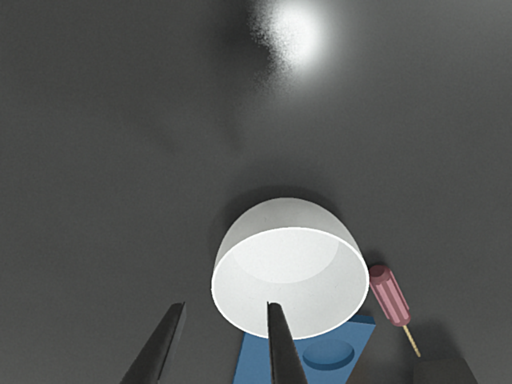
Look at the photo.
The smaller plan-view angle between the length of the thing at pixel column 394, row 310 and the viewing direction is 29 degrees.
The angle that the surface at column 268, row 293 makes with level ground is 70 degrees.
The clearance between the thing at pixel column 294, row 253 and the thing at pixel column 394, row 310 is 0.027 meters.
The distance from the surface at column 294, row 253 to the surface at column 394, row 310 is 0.101 meters.
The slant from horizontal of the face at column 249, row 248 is 0 degrees.
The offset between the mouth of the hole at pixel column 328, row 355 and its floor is 0.007 meters.
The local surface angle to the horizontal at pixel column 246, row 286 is 71 degrees.
